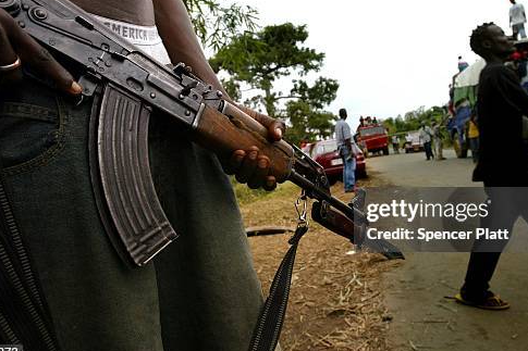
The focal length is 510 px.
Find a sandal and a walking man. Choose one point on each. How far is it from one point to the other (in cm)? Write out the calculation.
Sandal: at (486, 302), depth ≈ 290.4 cm
Walking man: at (517, 175), depth ≈ 297.3 cm
Gap across the image ≈ 75.5 cm
Depth gap = 297.3 − 290.4 = 6.9 cm
Total distance = √(gap across the image² + depth gap²) = √(75.5² + 6.9²) = 75.8 cm
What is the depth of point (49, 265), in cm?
115.8
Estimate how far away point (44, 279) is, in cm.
115.1
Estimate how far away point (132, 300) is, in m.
1.215
